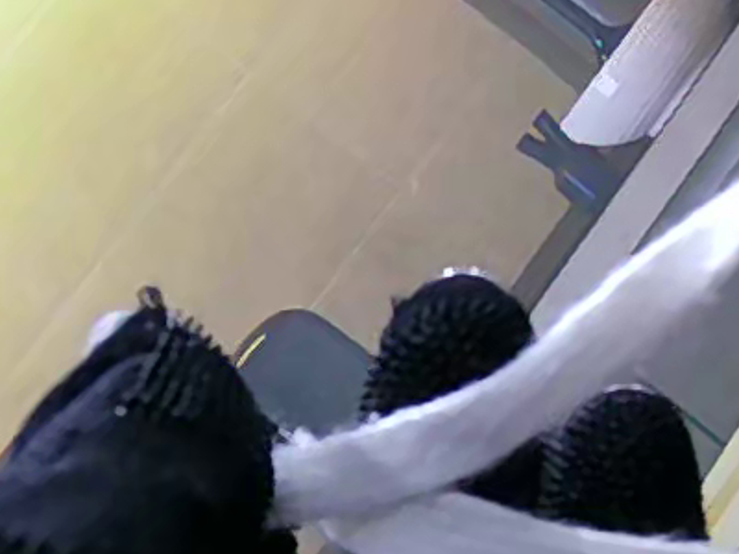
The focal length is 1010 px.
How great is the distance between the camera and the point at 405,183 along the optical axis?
0.544m

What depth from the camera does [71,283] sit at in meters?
0.514

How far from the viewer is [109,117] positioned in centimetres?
53.8

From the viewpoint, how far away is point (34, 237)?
519 millimetres

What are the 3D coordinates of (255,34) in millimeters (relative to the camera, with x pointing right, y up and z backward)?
(-59, 123, -557)

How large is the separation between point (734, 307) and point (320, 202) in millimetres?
234

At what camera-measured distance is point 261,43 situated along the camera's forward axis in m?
0.555

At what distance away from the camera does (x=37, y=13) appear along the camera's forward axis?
547mm

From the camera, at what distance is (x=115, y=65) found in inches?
21.44

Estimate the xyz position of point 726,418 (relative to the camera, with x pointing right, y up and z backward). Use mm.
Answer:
(191, -76, -531)

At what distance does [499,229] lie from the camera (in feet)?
1.782

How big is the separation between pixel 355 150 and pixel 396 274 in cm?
6.9

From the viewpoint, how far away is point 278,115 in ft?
1.792

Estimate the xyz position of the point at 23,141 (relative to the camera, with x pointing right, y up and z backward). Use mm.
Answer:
(-174, 65, -531)
